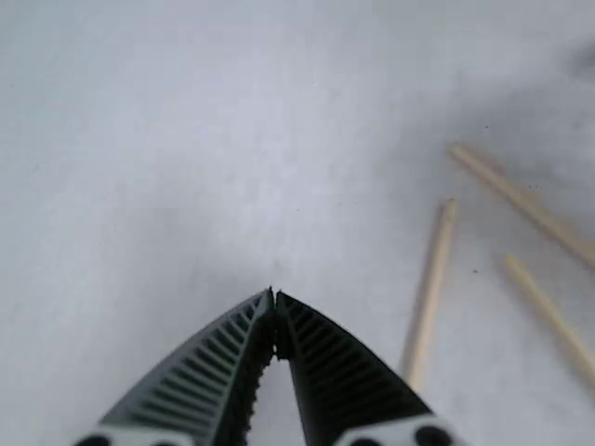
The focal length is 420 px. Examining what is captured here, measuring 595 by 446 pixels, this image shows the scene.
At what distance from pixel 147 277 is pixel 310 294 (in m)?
0.07

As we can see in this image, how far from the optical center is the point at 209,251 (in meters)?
0.18

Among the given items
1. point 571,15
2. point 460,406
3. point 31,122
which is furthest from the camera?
point 31,122

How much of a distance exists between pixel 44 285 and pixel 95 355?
0.04m

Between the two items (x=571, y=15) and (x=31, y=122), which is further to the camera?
(x=31, y=122)

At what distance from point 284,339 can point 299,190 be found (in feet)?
0.27

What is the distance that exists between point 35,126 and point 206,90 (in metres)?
0.10

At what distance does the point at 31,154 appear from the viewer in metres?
0.22

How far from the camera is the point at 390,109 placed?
18.7cm

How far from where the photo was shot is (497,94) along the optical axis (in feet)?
0.58

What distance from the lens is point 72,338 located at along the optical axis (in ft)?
0.60

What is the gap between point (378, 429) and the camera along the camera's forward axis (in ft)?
0.25

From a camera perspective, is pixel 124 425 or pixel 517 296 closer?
pixel 124 425

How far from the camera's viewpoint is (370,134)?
185 millimetres

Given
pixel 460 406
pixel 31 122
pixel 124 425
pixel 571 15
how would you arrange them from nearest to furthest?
pixel 124 425 < pixel 460 406 < pixel 571 15 < pixel 31 122

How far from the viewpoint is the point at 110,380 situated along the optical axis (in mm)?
172

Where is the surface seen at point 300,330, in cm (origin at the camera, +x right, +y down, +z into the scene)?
(0.3, 2.9, 11.1)

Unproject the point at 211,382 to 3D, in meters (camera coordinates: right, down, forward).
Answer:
(-0.016, 0.035, 0.090)

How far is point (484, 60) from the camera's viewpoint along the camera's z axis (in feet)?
0.60

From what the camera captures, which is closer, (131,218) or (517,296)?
(517,296)

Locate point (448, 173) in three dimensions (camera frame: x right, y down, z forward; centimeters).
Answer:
(6.4, -1.8, 17.0)

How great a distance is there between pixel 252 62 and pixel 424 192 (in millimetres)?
108
